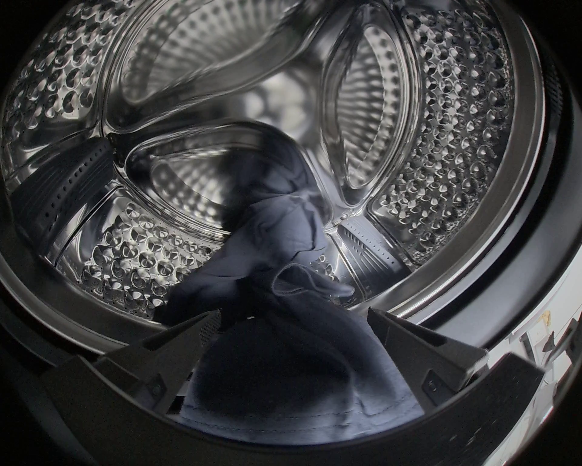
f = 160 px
camera proximity the spot at x=281, y=152 vs the spot at x=252, y=195: the spot at x=281, y=152
camera proximity the spot at x=342, y=110 vs the spot at x=411, y=125: the spot at x=342, y=110
camera proximity the spot at x=401, y=149 vs the spot at x=313, y=114: the spot at x=313, y=114
the spot at x=155, y=143 camera depth: 158 millimetres
d(the spot at x=411, y=125, the spot at x=281, y=152): 253 millimetres
